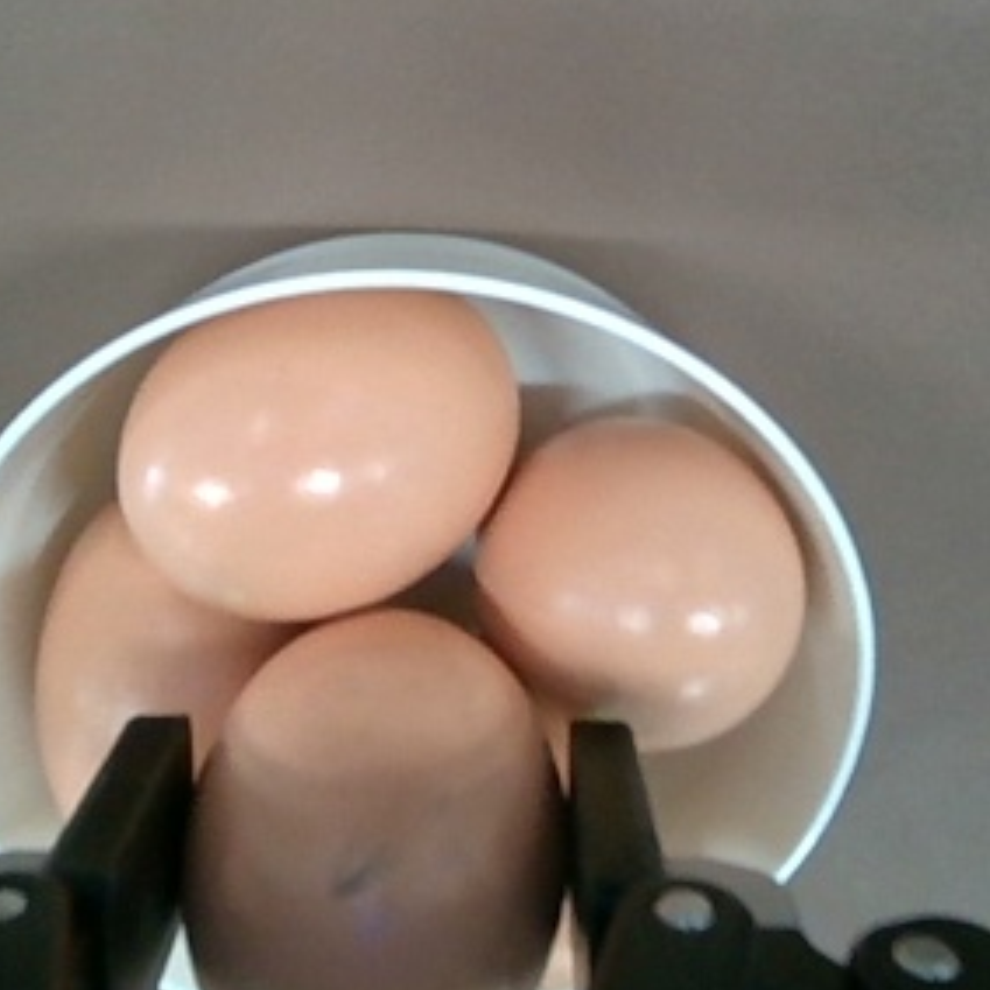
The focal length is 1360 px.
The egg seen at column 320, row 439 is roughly 5 centimetres across.
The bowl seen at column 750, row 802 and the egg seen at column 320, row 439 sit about 8 centimetres from each other.
